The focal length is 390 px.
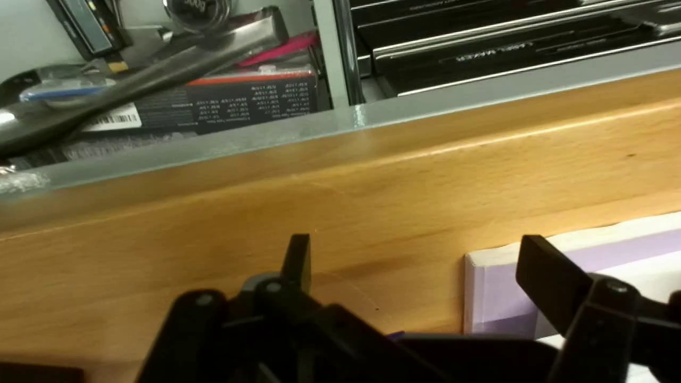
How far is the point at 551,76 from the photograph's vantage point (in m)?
0.23

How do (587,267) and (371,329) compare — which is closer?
(371,329)

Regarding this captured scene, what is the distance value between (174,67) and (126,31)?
4.4cm

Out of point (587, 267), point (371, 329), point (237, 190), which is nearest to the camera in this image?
point (371, 329)

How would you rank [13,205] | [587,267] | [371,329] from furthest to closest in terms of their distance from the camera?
[587,267] > [13,205] > [371,329]

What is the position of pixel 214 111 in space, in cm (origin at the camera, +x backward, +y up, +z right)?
(-29.5, 6.2, -9.7)

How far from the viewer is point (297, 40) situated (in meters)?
0.29

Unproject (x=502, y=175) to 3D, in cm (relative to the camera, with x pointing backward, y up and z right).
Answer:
(-20.8, 1.0, 8.5)

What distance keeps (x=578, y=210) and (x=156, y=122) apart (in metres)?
0.29

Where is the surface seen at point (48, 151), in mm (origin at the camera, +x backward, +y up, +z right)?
(-285, 31, -214)

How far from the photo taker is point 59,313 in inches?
9.03

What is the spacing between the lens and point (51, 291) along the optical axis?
0.718 feet

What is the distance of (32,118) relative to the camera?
0.27m

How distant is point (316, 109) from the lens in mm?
303

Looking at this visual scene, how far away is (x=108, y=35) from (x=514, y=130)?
269mm

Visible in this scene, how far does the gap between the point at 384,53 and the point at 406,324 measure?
0.22 meters

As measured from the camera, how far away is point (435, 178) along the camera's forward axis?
0.672ft

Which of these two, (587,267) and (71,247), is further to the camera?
(587,267)

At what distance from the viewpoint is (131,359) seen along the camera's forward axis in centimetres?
26.1

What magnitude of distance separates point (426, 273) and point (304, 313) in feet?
0.54

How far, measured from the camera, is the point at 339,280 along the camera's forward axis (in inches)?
9.53

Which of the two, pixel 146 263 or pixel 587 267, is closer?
pixel 146 263

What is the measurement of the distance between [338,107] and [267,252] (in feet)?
0.40
